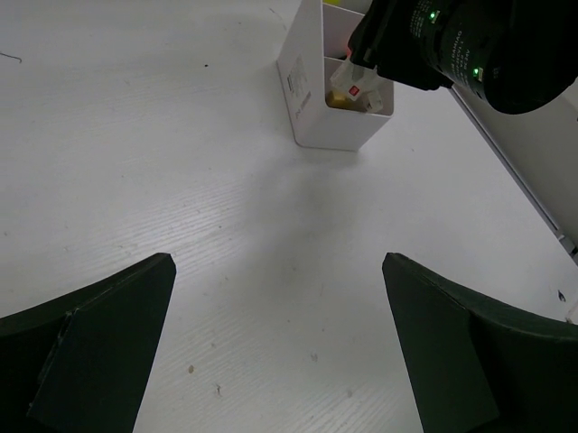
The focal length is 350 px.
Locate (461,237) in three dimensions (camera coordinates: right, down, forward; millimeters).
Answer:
(224, 21, 465)

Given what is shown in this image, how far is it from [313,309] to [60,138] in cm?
27.7

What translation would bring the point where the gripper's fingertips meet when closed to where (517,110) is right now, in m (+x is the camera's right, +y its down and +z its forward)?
(0.131, -0.078, 0.044)

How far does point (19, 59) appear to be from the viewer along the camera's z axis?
323mm

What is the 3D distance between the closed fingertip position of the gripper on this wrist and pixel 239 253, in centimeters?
18.8

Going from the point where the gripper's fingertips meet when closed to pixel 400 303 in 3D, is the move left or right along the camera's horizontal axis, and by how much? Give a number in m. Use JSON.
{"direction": "right", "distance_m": 0.046}

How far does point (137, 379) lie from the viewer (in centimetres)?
11.6

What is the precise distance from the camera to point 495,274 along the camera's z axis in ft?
1.516

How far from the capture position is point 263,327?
312 millimetres

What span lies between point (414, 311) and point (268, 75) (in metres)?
0.401

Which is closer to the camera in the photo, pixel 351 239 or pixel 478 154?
pixel 351 239

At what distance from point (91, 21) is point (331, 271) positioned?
14.46 inches

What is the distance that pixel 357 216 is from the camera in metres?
0.408

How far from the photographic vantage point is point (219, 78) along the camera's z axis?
41.1 cm

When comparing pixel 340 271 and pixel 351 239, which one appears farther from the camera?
pixel 351 239

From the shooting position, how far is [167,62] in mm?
390

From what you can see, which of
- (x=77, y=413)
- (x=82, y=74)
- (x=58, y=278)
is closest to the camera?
(x=77, y=413)

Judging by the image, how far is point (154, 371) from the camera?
0.266 metres

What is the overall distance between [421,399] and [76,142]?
334mm

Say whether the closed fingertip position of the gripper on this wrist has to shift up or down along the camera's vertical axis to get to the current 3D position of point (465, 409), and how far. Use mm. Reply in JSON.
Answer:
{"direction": "down", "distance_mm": 28}

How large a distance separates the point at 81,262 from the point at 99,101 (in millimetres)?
162

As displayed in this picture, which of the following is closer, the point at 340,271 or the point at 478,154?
the point at 340,271

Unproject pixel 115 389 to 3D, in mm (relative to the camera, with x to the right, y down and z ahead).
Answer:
(-51, 49, 101)

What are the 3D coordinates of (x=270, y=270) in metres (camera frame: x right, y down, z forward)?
(-0.020, 0.046, 0.338)

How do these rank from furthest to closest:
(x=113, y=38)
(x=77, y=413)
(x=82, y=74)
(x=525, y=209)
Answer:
(x=525, y=209)
(x=113, y=38)
(x=82, y=74)
(x=77, y=413)

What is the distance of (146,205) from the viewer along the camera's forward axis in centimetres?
31.5

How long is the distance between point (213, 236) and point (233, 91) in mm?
186
